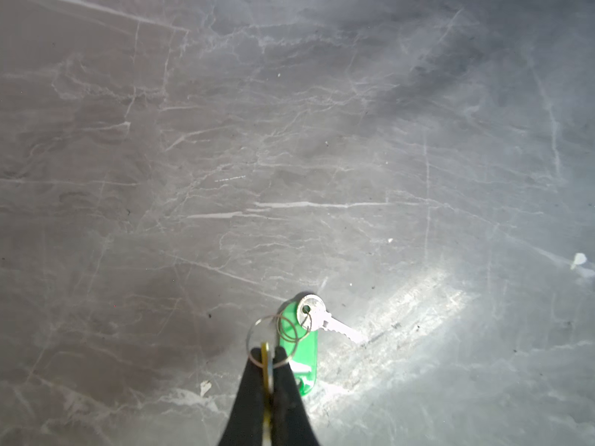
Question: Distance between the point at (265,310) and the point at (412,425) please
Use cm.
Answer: 10.6

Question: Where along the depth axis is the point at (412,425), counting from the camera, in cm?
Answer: 15.7

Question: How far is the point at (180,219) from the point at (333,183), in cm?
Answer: 9.7

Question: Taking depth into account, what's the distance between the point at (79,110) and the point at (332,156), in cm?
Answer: 15.9

